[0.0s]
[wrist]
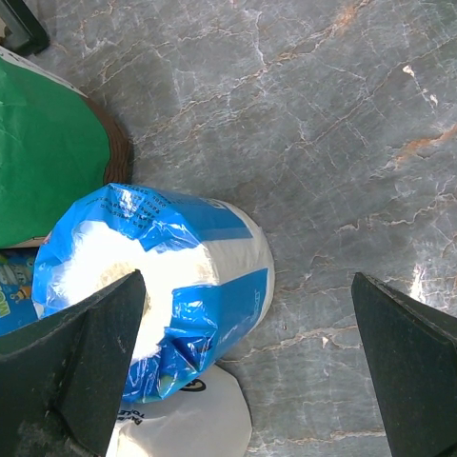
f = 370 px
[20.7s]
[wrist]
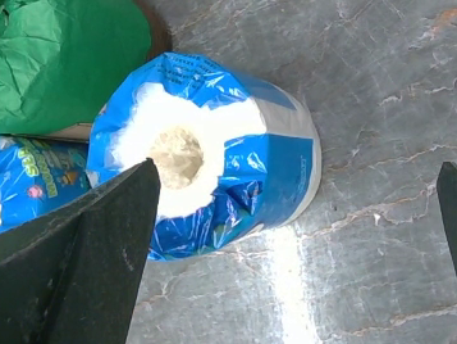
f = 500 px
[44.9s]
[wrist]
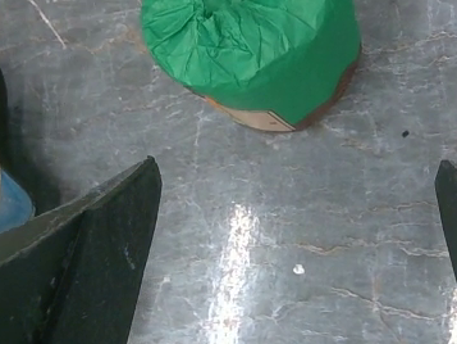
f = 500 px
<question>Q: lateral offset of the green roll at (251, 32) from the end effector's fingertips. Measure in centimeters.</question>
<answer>Just about 2.4cm left.</answer>
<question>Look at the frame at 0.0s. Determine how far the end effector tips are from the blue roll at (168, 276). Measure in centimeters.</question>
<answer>4.6cm.</answer>
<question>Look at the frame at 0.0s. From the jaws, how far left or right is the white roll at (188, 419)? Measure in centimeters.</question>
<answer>Should be 3.4cm left.</answer>
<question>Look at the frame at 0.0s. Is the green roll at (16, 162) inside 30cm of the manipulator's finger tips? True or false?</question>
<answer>True</answer>
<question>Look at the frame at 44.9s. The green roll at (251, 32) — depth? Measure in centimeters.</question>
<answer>Roughly 25.9cm.</answer>
